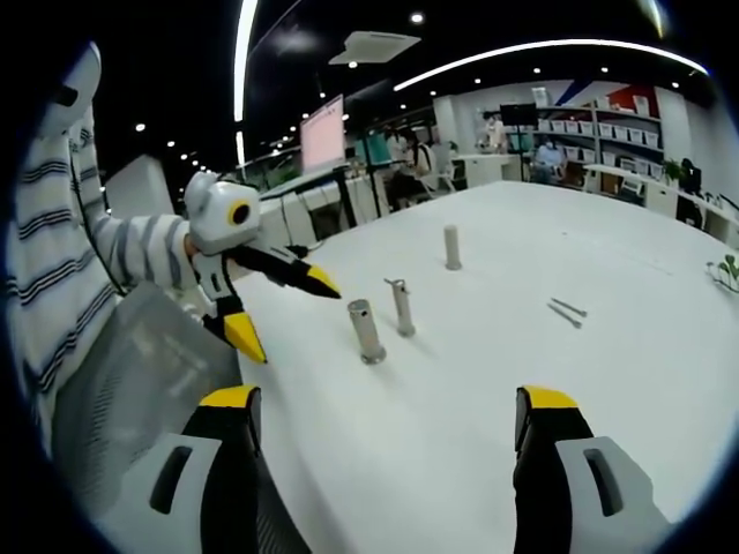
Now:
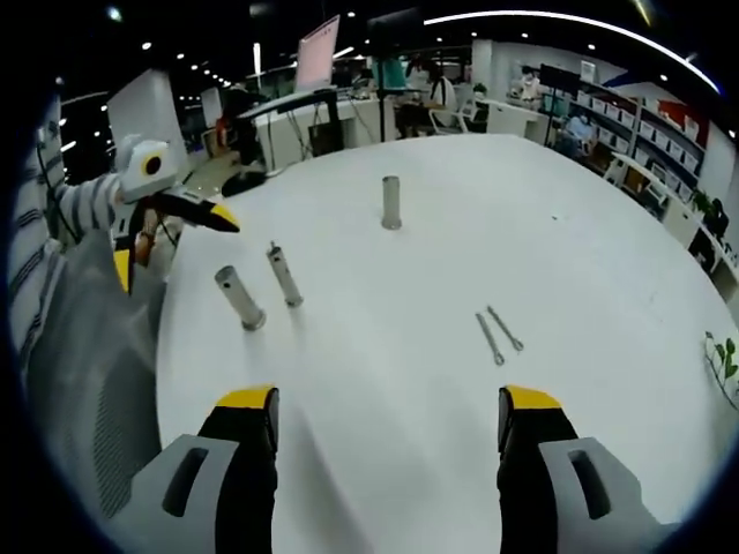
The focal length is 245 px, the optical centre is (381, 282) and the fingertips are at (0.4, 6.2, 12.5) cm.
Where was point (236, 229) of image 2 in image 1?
[333, 293]
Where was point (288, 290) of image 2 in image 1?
[405, 321]
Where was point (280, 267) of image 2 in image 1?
[402, 298]
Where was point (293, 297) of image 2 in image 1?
[407, 327]
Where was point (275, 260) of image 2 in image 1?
[400, 291]
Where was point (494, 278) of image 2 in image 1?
[546, 281]
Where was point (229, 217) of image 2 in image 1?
[325, 280]
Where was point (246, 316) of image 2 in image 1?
[369, 351]
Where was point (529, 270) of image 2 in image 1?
[565, 270]
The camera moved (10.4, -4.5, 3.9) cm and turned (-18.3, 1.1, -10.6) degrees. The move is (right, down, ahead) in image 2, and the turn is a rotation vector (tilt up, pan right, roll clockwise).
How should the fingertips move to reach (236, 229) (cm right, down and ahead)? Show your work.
Match in image 1: (333, 293)
Lens distortion: too large to triangulate
Depth ≈ 25.8 cm
Right of the camera ≈ -17.8 cm
Down from the camera ≈ -6.5 cm
From the fingertips = (right, down, depth) - fingertips = (-17.8, -6.5, 25.8) - (0.4, 6.2, 12.5) = (-18.2, -12.7, 13.3) cm
Between the fingers? no
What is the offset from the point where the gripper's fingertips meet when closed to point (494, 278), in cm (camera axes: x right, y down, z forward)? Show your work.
Match in image 1: (546, 281)
Lens distortion: too large to triangulate
Depth ≈ 23.8 cm
Right of the camera ≈ 11.9 cm
Down from the camera ≈ -0.4 cm
From the fingertips = (right, down, depth) - fingertips = (11.9, -0.4, 23.8) - (0.4, 6.2, 12.5) = (11.5, -6.6, 11.3) cm
Between the fingers? no
